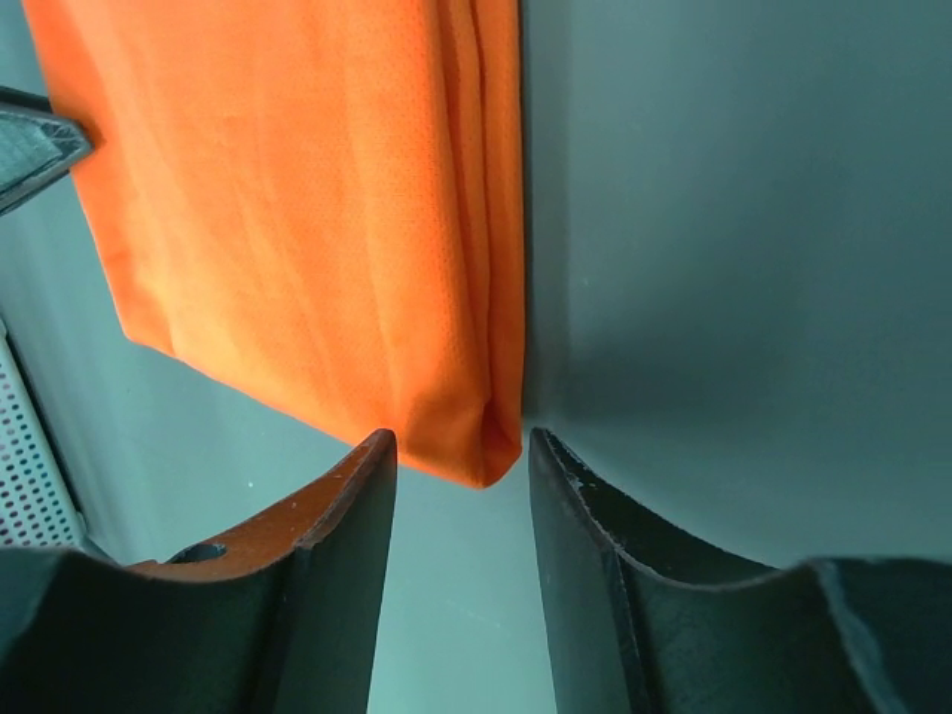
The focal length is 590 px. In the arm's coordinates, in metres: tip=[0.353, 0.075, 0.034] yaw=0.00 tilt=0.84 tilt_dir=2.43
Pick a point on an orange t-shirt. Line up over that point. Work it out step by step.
Orange t-shirt: pixel (298, 208)
Where the gripper would land: (461, 441)
Gap right in the image ≈ -0.051 m
Gap up in the image ≈ 0.054 m
Image right, in the arm's axes = (cos(yaw), sin(yaw)) = (cos(0.00), sin(0.00)) = (1.000, 0.000)
Image up, in the arm's axes = (-sin(yaw), cos(yaw)) = (0.000, 1.000)
Move = gap right · image right + gap up · image up = -0.051 · (1.000, 0.000) + 0.054 · (0.000, 1.000) = (-0.051, 0.054) m
New position = tip + move = (0.353, 0.075) + (-0.051, 0.054) = (0.302, 0.129) m
Length of the move = √((-0.051)² + 0.054²) = 0.074 m
Lined up before moving (within 0.02 m)? 0.074 ≥ 0.02, so no
